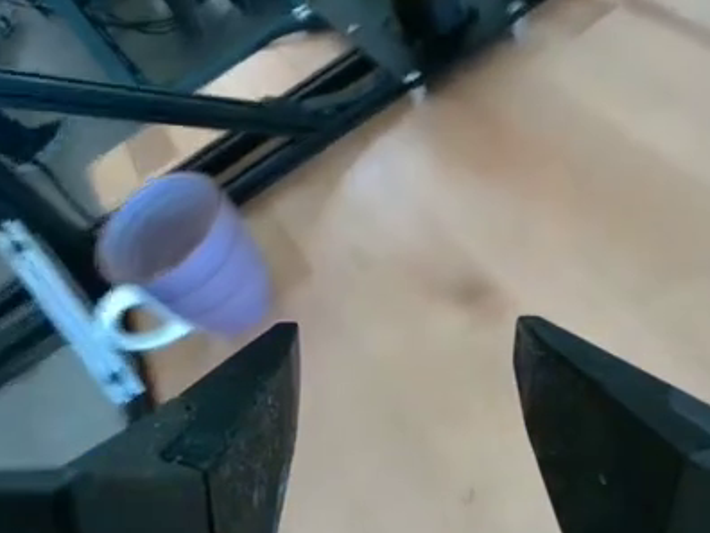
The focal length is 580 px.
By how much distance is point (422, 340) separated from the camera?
37.3cm

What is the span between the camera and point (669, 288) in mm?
336

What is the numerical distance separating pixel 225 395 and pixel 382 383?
11.80 inches

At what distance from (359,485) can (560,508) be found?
0.855ft

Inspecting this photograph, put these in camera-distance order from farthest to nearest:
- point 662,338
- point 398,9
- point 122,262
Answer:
point 398,9, point 122,262, point 662,338

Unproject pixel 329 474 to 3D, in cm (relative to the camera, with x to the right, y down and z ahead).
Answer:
(-1.5, 12.2, 34.8)

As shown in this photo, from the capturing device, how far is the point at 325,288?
1.382 feet

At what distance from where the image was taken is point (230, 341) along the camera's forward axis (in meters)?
0.43

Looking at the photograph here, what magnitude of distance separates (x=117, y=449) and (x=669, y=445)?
0.197 feet

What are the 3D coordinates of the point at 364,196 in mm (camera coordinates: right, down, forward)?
(8, -54, 455)

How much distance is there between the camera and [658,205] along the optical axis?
36.6 cm

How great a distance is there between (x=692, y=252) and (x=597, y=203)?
0.211ft

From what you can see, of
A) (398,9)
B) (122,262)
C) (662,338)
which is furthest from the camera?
(398,9)

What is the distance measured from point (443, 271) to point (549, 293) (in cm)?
7.0

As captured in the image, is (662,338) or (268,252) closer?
(662,338)

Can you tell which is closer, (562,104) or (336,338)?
(336,338)

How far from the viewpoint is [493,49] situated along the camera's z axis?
0.49 m

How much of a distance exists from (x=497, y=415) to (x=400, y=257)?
0.13 meters

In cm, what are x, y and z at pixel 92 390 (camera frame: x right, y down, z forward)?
(-20.2, 9.5, 45.1)

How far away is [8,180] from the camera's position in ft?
1.32

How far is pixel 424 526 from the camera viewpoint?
12.40 inches

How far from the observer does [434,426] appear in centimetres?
34.2

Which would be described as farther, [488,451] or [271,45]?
[271,45]
